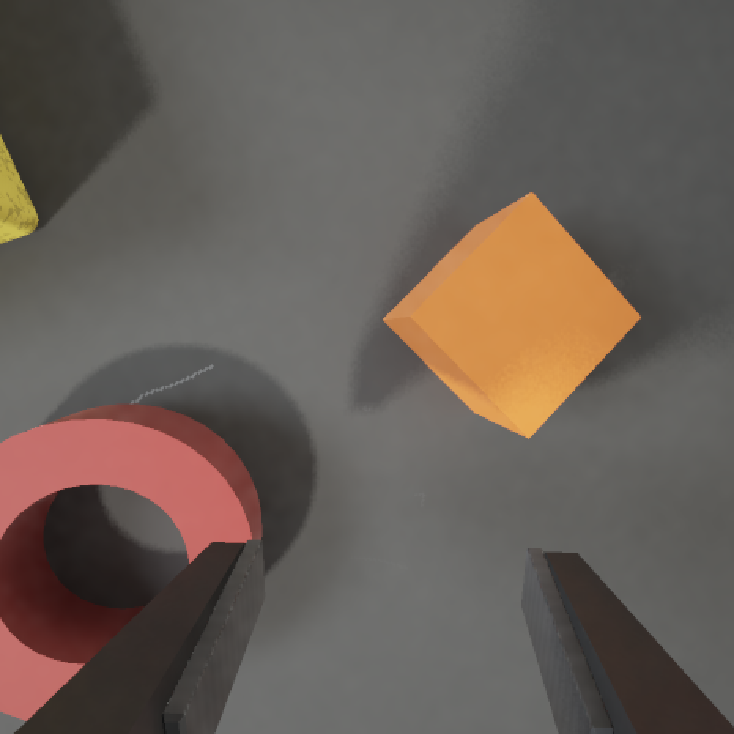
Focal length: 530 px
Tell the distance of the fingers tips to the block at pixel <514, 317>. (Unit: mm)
About 46 mm

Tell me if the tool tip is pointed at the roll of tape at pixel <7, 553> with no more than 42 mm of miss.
Nope

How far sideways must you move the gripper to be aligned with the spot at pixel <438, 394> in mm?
Right by 9 mm

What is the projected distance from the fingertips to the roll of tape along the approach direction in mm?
About 13 mm

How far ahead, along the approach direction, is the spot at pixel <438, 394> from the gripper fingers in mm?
About 48 mm

